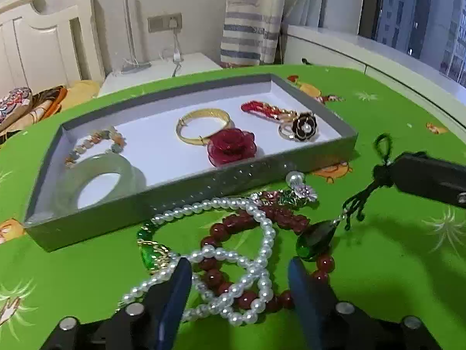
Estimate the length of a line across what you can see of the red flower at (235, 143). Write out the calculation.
Actual size: about 4.1 cm
Opposite edges: (207, 151), (253, 139)
Size in pixels = sqrt((253 - 207)^2 + (151 - 139)^2) = 48 px
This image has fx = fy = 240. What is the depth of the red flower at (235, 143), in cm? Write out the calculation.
Depth = focal length * actual size / size in pixels = 240 * 4.1 / 48 = 20.5 cm
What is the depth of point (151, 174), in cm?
19.8
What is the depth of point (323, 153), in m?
0.191
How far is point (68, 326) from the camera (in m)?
0.059
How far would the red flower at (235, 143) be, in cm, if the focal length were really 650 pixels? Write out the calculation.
Depth = focal length * actual size / size in pixels = 650 * 4.1 / 48 = 55.5 cm
